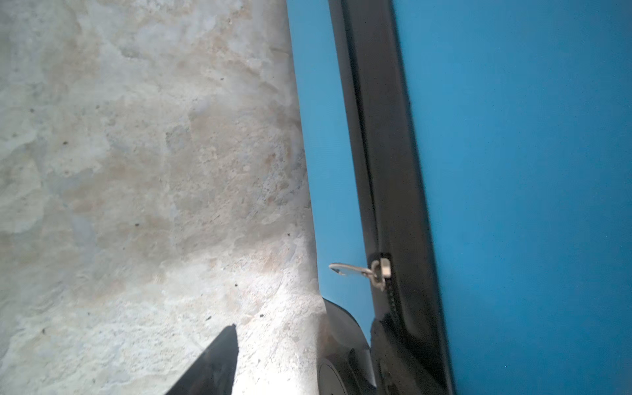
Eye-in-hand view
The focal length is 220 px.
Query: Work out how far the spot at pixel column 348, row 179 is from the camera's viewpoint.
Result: 10.9 cm
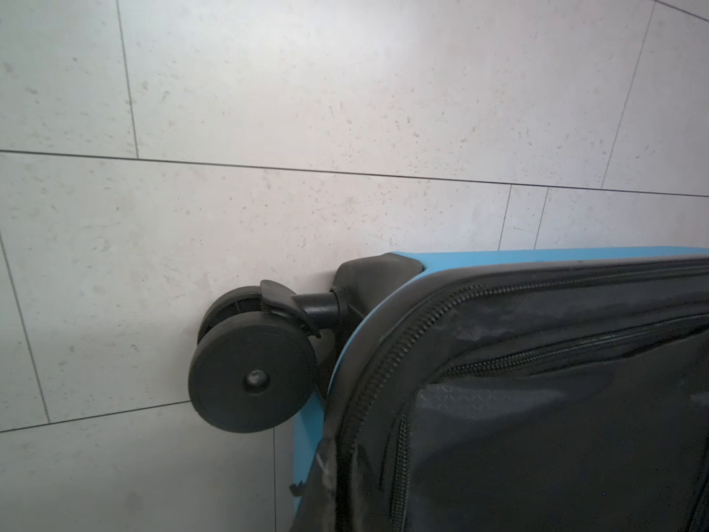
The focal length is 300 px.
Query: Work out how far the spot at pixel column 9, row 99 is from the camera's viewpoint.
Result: 13.4 cm
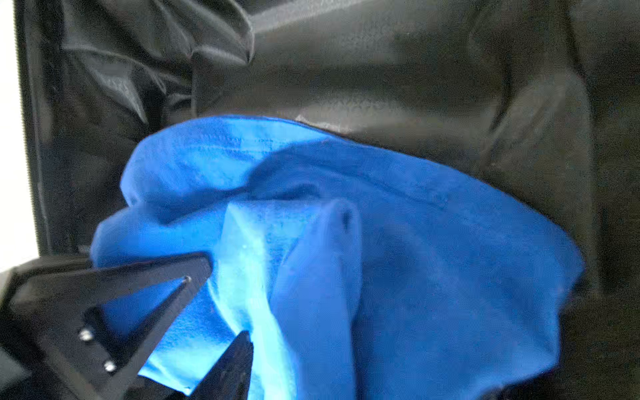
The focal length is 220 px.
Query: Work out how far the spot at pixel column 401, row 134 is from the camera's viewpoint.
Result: 11.6 cm
